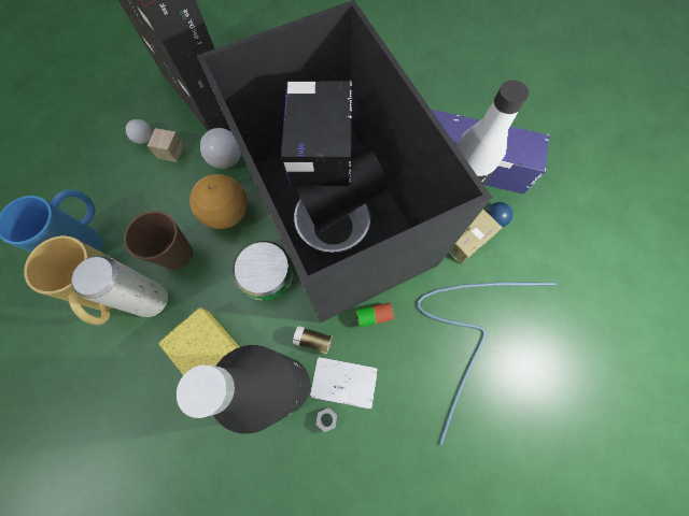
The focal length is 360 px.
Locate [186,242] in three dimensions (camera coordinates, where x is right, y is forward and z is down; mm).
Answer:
(-234, 537, -23)

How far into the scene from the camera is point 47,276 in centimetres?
48.1

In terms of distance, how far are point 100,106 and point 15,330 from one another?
405mm

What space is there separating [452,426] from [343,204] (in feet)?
1.086

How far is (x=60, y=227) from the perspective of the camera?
0.489m

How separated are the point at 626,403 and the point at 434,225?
40.7cm

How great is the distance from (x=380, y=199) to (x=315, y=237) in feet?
0.410

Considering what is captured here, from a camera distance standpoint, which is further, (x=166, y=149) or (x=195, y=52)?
(x=166, y=149)

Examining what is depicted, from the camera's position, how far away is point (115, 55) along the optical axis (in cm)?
69.9

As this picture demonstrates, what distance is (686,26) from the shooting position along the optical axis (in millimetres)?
719

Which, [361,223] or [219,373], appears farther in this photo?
[361,223]

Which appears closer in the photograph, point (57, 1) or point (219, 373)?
point (219, 373)

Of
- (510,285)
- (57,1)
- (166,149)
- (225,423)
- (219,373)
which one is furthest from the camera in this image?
(57,1)

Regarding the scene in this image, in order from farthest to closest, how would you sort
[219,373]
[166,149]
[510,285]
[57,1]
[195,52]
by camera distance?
[57,1] → [166,149] → [510,285] → [195,52] → [219,373]

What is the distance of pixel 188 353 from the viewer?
478mm

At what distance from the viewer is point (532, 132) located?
55.5 cm

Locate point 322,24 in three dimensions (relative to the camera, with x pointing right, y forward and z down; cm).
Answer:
(-2.7, 44.0, -28.5)

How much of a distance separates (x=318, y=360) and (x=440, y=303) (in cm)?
19.9

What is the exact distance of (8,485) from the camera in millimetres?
465

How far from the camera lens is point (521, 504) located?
0.456 m

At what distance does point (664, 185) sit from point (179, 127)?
0.837m

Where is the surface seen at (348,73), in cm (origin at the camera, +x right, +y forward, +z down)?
(0.6, 53.1, -27.1)

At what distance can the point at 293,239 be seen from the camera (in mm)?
571
